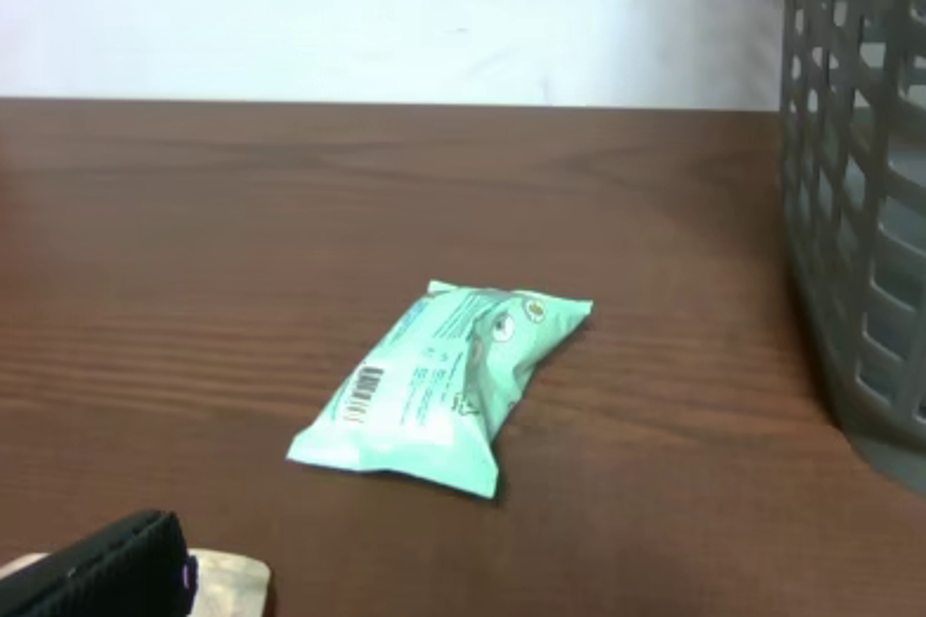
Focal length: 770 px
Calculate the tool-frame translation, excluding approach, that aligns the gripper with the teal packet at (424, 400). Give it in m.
0.049 m to the left and 0.097 m down
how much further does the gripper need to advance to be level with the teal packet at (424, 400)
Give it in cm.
Approx. 17.4 cm
